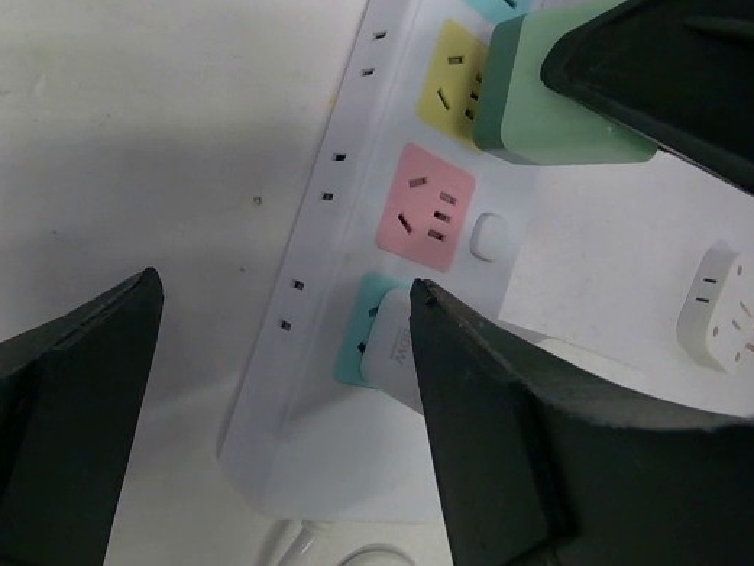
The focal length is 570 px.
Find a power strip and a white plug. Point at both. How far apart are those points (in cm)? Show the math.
Power strip: at (403, 204), depth ~ 17.4 cm
White plug: at (718, 320), depth ~ 31.8 cm
Gap in the image plane ~ 21.4 cm
Depth gap = 31.8 - 17.4 = 14.4 cm
Total distance = sqrt(gap in the image plane**2 + depth gap**2) = sqrt(21.4**2 + 14.4**2) = 25.8 cm
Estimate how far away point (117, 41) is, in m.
0.156
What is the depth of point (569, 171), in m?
0.261
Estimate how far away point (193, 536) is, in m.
0.182
